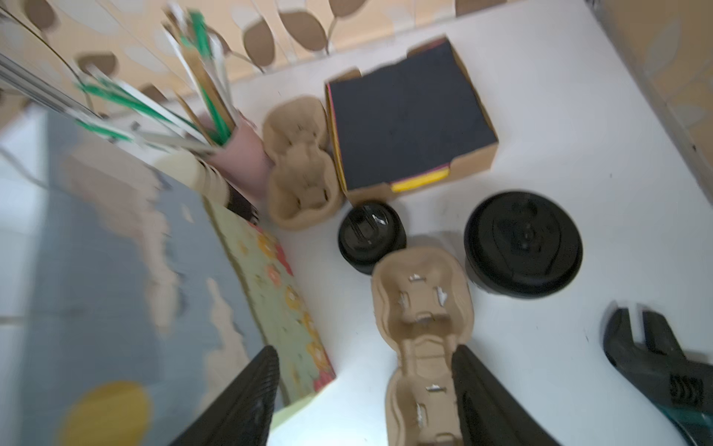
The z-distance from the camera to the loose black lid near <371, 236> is 0.32m.
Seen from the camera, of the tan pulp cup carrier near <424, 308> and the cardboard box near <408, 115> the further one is the cardboard box.
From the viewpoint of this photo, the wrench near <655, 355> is 0.24m away.
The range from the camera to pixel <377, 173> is 0.34m.
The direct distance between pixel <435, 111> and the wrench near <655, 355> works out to 0.34m.
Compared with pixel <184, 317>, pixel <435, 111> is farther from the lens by 0.20m.
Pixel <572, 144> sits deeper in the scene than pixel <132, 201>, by 0.18m.
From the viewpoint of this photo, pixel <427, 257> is 0.30m away.
